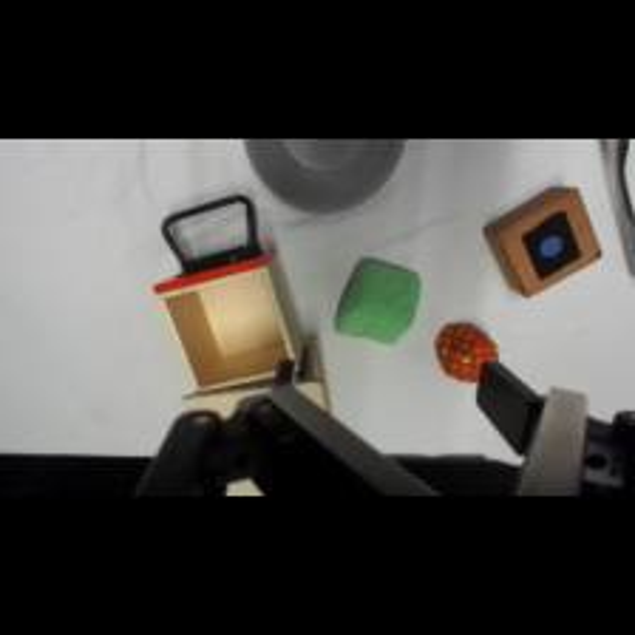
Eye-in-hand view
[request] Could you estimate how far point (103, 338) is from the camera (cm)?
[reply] around 44.9 cm
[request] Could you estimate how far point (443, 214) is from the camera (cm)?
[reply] around 39.6 cm
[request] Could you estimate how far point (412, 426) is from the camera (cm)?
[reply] around 50.4 cm
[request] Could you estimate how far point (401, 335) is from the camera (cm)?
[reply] around 41.2 cm
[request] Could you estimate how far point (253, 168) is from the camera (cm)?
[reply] around 35.3 cm
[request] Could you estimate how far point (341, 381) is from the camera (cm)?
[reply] around 47.5 cm
